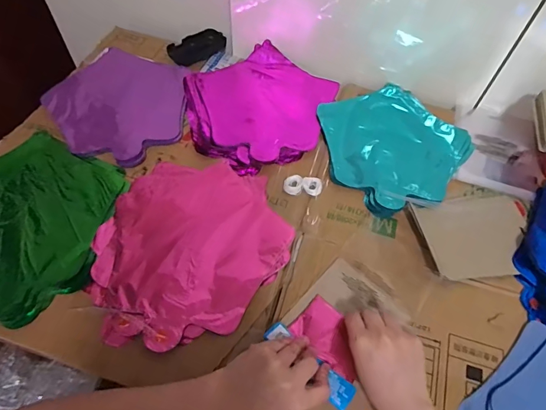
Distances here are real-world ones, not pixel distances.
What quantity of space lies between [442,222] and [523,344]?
0.176 metres

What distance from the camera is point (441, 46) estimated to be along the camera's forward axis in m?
0.651

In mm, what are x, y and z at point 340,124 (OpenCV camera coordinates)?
(108, -129, 630)

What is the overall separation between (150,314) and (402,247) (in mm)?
335

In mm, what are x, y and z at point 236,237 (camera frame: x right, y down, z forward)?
(-49, 44, 520)

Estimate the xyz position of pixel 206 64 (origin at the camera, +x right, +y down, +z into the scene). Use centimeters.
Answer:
(-12.3, -25.8, 71.9)

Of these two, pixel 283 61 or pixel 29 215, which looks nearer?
pixel 29 215

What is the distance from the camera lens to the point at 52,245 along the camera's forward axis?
498 mm

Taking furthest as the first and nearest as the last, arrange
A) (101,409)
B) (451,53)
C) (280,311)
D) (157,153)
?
(451,53), (157,153), (280,311), (101,409)

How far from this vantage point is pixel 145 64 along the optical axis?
699 mm

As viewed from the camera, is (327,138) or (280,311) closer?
(280,311)

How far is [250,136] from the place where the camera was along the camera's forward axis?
61.3 cm

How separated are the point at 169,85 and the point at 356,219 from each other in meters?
0.389

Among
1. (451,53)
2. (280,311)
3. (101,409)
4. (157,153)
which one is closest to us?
(101,409)

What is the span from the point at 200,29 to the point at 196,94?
0.604 feet

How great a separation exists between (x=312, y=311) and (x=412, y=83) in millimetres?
462

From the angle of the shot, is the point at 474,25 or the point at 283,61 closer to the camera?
the point at 474,25

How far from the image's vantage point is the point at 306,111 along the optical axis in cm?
65.1

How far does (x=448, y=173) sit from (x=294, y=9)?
14.31 inches

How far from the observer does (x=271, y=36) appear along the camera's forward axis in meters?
0.690

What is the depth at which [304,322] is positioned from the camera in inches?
18.42

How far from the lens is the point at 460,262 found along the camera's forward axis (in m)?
0.516

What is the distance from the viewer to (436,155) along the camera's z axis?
0.607 m
